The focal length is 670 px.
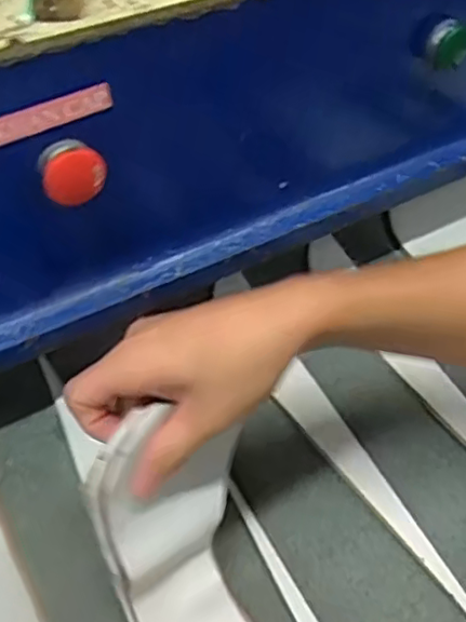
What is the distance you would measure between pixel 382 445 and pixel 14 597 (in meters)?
0.30

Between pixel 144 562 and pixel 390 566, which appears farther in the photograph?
pixel 390 566

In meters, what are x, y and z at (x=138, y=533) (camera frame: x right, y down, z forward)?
(-0.056, 0.134, 0.413)

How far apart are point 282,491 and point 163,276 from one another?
0.640 ft

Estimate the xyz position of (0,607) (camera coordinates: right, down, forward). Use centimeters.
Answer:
(-16.3, 20.8, 48.8)

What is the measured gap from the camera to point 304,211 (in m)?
0.58

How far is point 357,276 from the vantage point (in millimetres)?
389

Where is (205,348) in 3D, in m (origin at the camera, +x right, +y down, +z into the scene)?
(-0.015, 0.020, 0.372)

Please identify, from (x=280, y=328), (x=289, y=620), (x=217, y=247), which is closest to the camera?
(x=280, y=328)

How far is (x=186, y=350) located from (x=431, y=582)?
275 mm

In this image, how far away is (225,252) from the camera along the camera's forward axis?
0.55 metres

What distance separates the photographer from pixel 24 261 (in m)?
0.50

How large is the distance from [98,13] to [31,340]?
0.772 feet

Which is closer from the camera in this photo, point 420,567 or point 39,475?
point 420,567

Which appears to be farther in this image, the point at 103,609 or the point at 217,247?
the point at 217,247

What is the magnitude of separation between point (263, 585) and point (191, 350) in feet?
0.72

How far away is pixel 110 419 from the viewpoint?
0.39 metres

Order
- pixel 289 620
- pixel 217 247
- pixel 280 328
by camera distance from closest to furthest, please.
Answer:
pixel 280 328 < pixel 289 620 < pixel 217 247

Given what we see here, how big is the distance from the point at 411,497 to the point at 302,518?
0.294 feet

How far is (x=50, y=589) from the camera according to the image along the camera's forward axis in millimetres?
500

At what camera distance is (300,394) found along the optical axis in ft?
1.93

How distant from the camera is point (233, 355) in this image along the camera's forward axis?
373 millimetres

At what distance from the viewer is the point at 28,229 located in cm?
48.9
